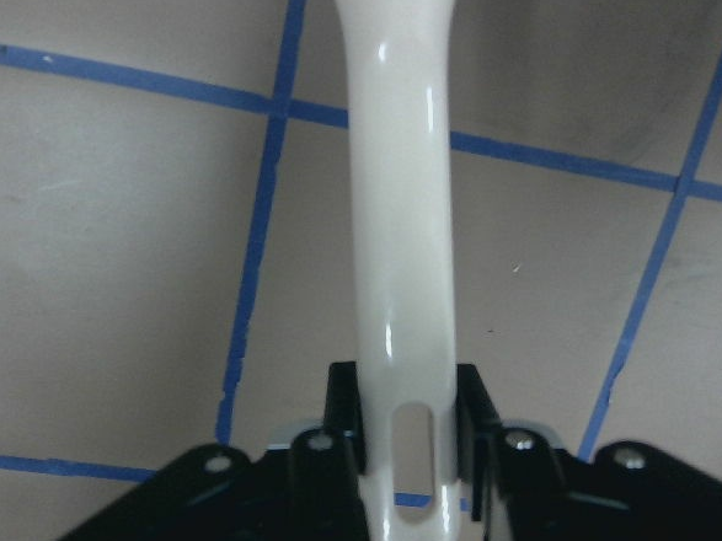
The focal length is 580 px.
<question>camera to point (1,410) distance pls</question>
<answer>0.309 m</answer>
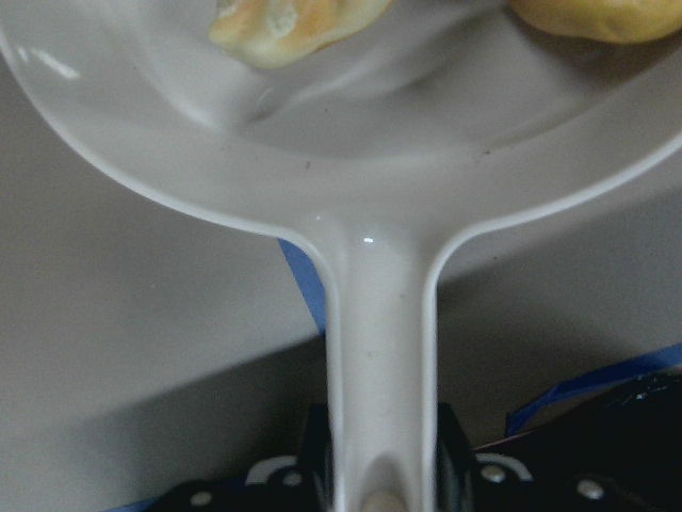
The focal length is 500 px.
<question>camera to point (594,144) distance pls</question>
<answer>0.160 m</answer>
